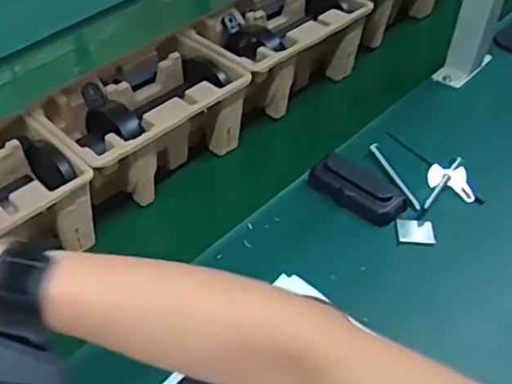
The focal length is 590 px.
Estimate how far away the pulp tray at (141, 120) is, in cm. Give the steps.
Edges: (91, 182), (251, 77)
True size ~ 23.0 cm
Size in the image = sqrt((251 - 91)**2 + (182 - 77)**2) = 191 px
Distance = focal length * true size / size in the image = 590 * 23.0 / 191 = 71.0 cm
